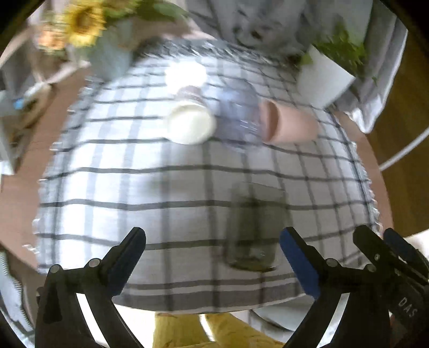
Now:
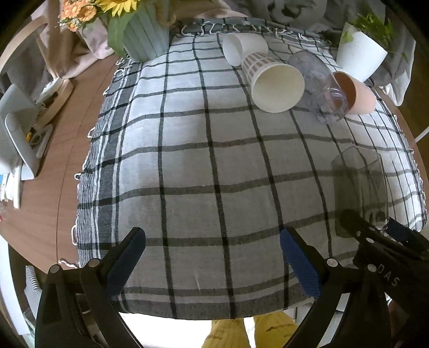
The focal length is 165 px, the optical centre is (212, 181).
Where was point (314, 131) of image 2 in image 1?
[225, 162]
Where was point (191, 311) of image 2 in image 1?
hidden
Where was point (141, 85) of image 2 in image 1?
[94, 109]
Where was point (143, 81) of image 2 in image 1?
[97, 105]
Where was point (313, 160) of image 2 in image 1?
[212, 191]
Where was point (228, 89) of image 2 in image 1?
[156, 120]
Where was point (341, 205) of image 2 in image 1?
[236, 235]
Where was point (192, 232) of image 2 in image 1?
[104, 235]
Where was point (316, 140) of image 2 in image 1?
[222, 172]
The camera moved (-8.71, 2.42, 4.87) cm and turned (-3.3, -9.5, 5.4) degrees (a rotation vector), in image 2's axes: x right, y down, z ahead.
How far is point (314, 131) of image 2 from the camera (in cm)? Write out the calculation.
In image 1: (225, 162)
Lens distortion: too large to triangulate
Depth by eye ~ 19.1 cm
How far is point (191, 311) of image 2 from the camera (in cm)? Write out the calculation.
In image 1: hidden, so can't triangulate
Depth by eye ~ 12.7 cm
